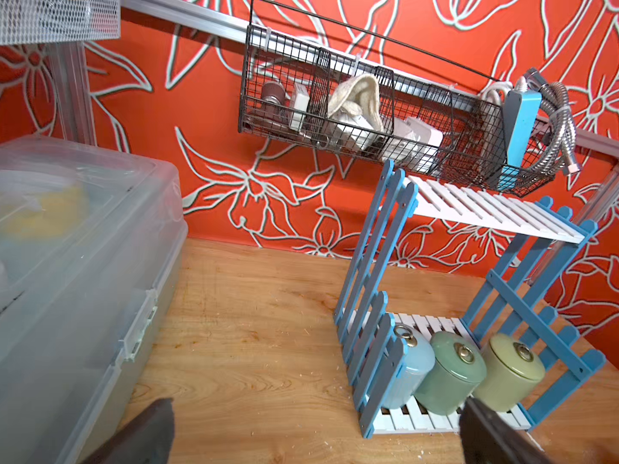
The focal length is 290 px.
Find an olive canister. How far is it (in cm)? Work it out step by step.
Pixel: (455, 376)
Opposite edges: (441, 414), (464, 339)
Size in the image = √((464 - 441)² + (414 - 339)²) = 78 px
True size ≈ 10.8 cm
Distance = focal length × true size / size in the image = 290 × 10.8 / 78 = 40.2 cm
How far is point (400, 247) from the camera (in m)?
0.767
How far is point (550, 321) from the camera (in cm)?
44.3
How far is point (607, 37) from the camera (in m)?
0.580
